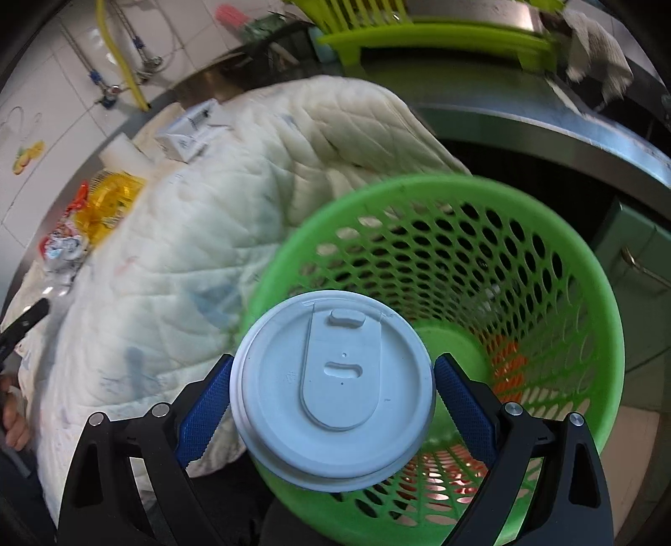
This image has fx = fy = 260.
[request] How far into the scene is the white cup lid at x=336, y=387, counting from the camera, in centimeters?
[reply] About 9.6 centimeters from the camera.
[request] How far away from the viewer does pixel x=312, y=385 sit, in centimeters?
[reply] Estimated at 9.5 centimeters.
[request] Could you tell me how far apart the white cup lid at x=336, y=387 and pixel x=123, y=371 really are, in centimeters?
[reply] It's about 14.5 centimeters.
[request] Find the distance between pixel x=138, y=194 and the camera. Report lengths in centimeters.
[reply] Looks like 23.1 centimeters.
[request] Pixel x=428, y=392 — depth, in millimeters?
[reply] I'd say 97 millimeters.
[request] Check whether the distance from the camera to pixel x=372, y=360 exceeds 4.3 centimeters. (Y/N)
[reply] Y
